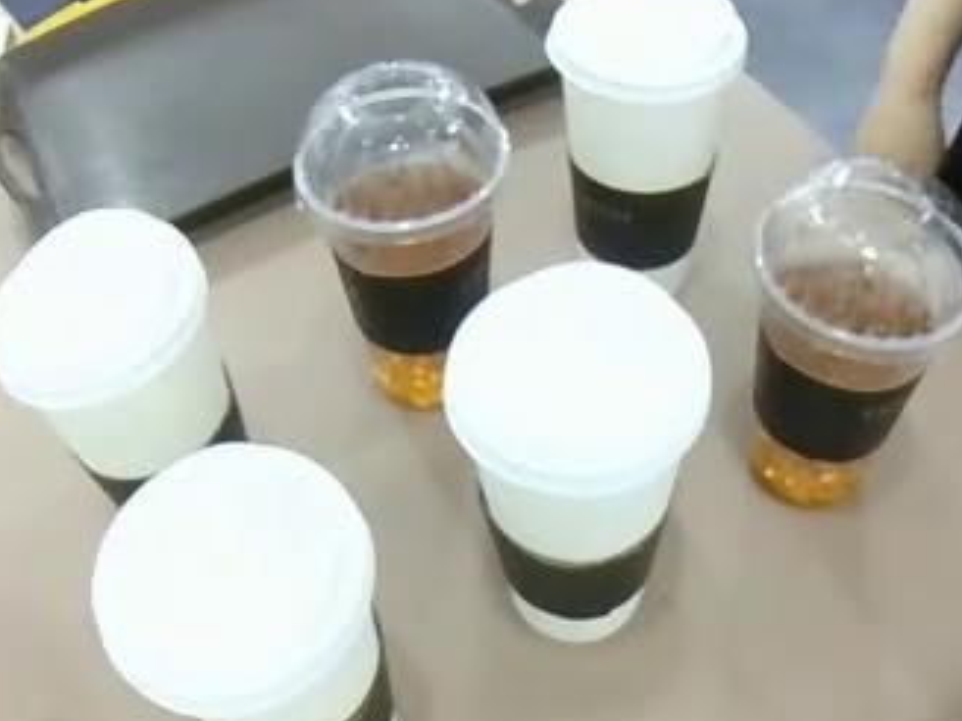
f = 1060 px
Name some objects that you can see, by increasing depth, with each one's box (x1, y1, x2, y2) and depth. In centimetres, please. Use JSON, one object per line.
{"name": "white paper cup", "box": [444, 262, 712, 642], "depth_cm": 33.7}
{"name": "clear plastic cup", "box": [294, 62, 509, 409], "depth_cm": 40.2}

